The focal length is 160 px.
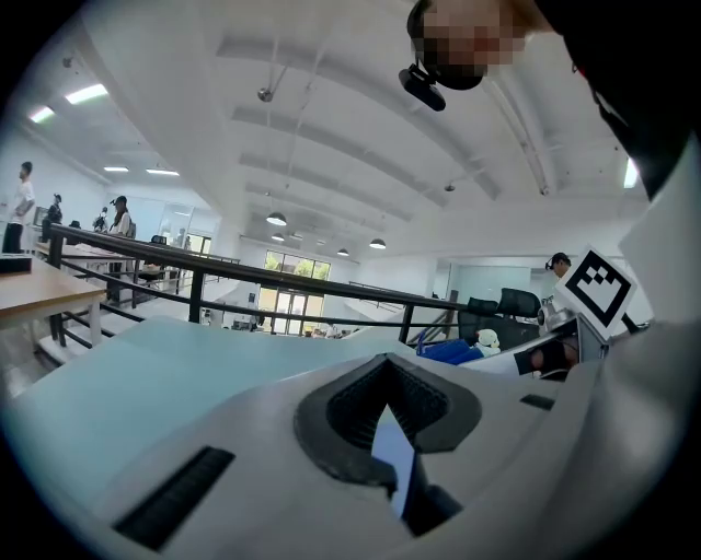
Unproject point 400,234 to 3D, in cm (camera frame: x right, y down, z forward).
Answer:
(201.7, -150.6, 594.2)

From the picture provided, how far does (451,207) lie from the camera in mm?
4316

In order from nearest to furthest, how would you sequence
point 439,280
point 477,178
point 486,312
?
point 486,312, point 477,178, point 439,280

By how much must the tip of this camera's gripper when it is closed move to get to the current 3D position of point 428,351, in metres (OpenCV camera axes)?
(0.086, 0.037, 0.057)

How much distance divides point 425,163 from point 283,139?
10.620 ft

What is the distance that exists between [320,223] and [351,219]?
1.427 meters

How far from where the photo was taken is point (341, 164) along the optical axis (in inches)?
144.32

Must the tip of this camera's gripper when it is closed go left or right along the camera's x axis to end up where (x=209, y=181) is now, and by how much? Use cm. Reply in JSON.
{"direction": "left", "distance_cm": 306.5}

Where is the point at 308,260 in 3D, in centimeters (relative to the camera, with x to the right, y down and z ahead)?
(-164.9, -56.1, 677.9)

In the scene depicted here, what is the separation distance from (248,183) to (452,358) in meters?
6.529

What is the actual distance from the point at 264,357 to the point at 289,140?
4.252m

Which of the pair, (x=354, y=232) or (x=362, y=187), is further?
(x=354, y=232)

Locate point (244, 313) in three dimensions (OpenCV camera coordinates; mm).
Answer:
(-583, 225, 828)

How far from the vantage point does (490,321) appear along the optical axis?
129.8 centimetres

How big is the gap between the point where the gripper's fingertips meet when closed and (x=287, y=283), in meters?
0.864

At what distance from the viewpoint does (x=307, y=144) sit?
308.5cm

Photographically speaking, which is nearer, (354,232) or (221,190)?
(221,190)

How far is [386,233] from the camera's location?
6600 millimetres

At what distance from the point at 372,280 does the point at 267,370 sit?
21.058 ft

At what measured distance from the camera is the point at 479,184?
2.681 meters

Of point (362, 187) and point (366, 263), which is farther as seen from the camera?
point (366, 263)

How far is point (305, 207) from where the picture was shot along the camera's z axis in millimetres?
5543

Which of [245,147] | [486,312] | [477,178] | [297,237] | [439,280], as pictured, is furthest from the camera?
[297,237]

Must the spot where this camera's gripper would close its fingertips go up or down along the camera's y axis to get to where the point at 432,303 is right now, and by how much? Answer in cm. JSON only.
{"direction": "down", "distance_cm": 20.4}

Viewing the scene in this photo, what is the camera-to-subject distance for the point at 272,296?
691.7 cm

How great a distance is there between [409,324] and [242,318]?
719.3 centimetres

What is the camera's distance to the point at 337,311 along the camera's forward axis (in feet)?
24.176
